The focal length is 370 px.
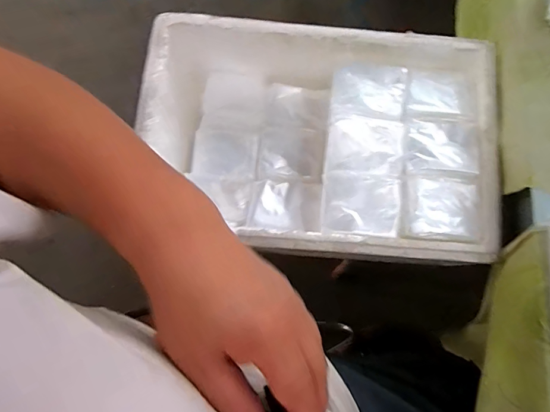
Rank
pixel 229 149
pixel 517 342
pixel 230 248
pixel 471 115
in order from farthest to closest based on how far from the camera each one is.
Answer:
pixel 229 149 > pixel 471 115 > pixel 517 342 > pixel 230 248

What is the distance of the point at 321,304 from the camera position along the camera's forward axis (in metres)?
0.928

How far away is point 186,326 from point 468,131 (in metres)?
0.372

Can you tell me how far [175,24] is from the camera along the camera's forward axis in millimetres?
441

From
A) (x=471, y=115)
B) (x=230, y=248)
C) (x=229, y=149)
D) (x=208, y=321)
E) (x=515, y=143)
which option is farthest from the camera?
(x=229, y=149)

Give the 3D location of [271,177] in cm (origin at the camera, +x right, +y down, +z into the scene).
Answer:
(-0.3, -3.7, 47.2)

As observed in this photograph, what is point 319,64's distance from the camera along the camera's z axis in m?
0.476

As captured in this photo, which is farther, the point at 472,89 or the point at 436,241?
the point at 472,89

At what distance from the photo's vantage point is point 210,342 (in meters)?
0.205

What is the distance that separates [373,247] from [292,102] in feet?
0.783

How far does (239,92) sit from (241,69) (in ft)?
0.102

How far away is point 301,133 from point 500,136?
242 mm

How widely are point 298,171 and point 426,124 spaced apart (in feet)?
0.550

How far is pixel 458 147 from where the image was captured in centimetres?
40.4

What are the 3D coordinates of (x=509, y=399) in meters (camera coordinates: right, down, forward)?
(0.215, 0.178, 0.321)

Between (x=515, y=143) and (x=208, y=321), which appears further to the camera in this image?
(x=515, y=143)

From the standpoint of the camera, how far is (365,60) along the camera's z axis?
448mm

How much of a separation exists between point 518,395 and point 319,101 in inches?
15.87

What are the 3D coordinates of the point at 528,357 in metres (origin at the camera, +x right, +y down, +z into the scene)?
(0.227, 0.136, 0.311)

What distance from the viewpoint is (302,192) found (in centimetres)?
45.1

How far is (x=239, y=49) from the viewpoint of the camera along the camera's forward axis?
0.478 metres

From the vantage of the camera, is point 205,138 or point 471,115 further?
point 205,138

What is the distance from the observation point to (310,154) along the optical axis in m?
0.485
